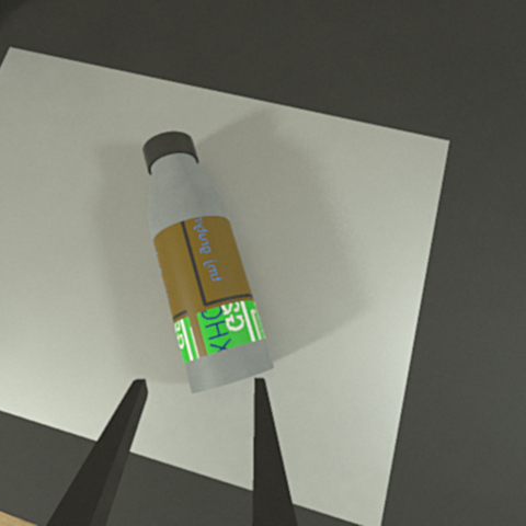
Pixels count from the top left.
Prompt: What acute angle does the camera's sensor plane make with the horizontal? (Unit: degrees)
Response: 13

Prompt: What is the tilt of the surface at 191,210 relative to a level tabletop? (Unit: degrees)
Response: 12

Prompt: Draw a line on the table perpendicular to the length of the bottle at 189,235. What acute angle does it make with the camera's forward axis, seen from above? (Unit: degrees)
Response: 73

